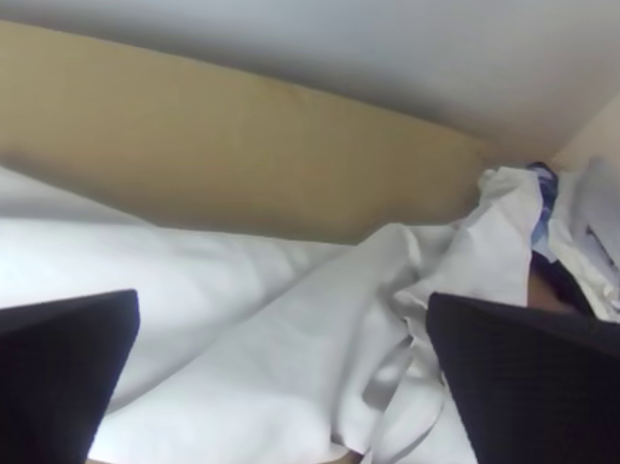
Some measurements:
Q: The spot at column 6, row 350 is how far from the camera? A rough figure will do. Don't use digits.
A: six centimetres
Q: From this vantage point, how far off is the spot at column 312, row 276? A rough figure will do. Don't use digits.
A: thirty-one centimetres
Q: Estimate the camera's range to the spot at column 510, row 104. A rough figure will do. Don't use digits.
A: ninety centimetres
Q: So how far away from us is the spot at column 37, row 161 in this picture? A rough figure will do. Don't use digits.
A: twenty-nine centimetres
